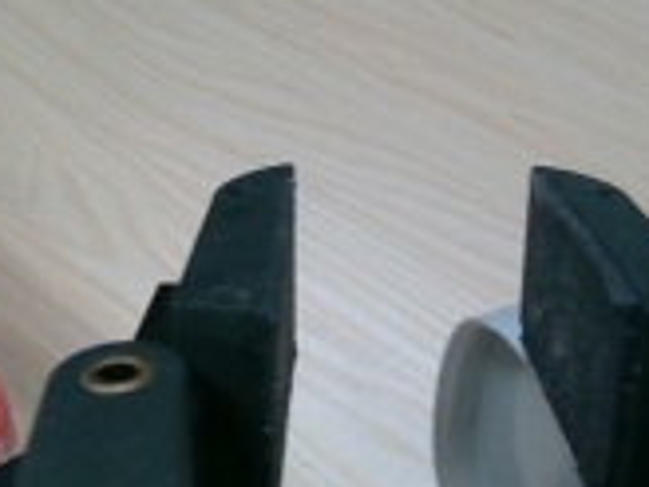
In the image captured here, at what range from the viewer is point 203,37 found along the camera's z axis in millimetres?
488

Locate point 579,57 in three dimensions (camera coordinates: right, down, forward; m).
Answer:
(0.139, -0.101, 0.459)

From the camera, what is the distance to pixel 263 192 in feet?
0.320

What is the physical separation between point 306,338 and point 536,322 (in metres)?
0.250

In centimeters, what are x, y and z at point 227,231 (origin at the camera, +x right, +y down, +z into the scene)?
(-1.0, -0.1, 8.8)

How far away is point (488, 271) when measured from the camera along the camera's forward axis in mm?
366

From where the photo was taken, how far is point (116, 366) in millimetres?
71

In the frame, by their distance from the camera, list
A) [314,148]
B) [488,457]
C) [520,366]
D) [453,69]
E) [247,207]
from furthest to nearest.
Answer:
[453,69]
[314,148]
[488,457]
[520,366]
[247,207]

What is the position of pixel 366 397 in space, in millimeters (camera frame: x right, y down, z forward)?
(16, 58, 329)

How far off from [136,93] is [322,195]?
0.425 ft

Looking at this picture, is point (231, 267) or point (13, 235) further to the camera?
point (13, 235)

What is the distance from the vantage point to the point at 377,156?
16.36 inches

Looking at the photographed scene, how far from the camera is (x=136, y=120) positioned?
44.3 centimetres

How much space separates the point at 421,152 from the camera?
0.415 meters

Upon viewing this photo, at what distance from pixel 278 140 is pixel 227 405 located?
0.357 metres

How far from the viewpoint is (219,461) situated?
78 mm

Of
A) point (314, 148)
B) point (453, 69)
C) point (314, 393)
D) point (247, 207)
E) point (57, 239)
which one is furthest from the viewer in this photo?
point (453, 69)

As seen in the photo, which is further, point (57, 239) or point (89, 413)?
point (57, 239)

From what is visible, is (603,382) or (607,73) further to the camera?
(607,73)

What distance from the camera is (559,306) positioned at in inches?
3.65

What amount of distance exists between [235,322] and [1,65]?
456 millimetres

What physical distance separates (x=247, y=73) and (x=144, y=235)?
122 millimetres

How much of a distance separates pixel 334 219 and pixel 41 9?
25.3cm
